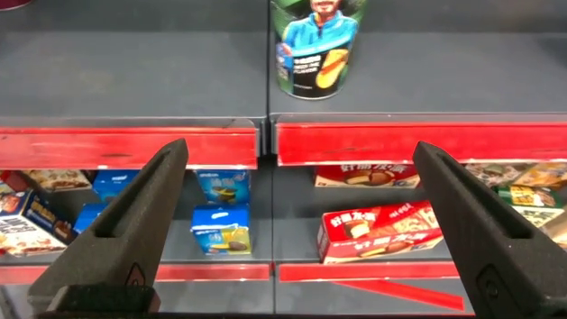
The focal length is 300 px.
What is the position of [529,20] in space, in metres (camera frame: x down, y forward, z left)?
(-0.158, 0.339, -0.279)

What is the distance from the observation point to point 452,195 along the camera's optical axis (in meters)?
0.099

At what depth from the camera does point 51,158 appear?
254mm

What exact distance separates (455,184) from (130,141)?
0.241 m

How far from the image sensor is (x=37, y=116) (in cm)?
24.5

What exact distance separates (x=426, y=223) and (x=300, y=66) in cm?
38.2

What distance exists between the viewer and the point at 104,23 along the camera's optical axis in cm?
33.5

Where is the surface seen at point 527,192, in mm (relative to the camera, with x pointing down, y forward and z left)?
(52, 475, -388)

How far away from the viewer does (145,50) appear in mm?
305

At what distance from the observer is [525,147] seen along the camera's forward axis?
10.28 inches

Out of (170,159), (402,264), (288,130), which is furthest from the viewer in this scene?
(402,264)

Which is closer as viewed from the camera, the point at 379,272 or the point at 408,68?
the point at 408,68

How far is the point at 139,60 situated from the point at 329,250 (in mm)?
382

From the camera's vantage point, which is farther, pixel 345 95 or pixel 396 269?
pixel 396 269

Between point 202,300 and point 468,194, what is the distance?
779 millimetres

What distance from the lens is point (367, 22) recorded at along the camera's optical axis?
0.334 metres

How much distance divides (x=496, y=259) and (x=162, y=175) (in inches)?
3.96

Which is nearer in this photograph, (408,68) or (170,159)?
(170,159)

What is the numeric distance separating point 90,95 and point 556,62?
44.4 cm

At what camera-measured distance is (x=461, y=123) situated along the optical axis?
0.253 metres

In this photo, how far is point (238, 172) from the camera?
20.46 inches

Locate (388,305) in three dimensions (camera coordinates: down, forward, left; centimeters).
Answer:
(38.6, 78.6, -27.5)

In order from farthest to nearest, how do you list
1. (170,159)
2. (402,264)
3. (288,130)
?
1. (402,264)
2. (288,130)
3. (170,159)
